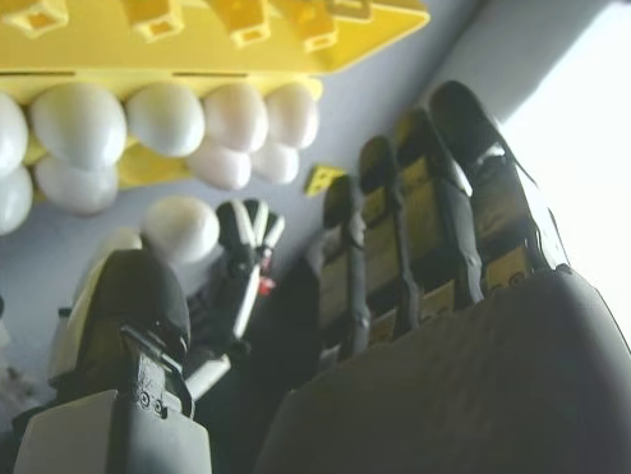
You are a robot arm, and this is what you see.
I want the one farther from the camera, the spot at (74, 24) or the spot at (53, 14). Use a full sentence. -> From the camera's viewpoint, the farther of the spot at (74, 24) and the spot at (53, 14) is the spot at (74, 24).
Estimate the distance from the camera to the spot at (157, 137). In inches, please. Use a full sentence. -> The estimated depth of the spot at (157, 137) from the camera is 9.8 inches.
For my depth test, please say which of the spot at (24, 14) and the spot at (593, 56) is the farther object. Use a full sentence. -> Depth comparison of the spot at (24, 14) and the spot at (593, 56): the farther is the spot at (593, 56).
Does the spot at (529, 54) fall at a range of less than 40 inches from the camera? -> Yes.
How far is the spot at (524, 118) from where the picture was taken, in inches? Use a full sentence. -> The spot at (524, 118) is at a depth of 15.5 inches.
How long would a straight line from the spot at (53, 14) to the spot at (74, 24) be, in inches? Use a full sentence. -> Measured point to point, the spot at (53, 14) and the spot at (74, 24) are 2.0 inches apart.
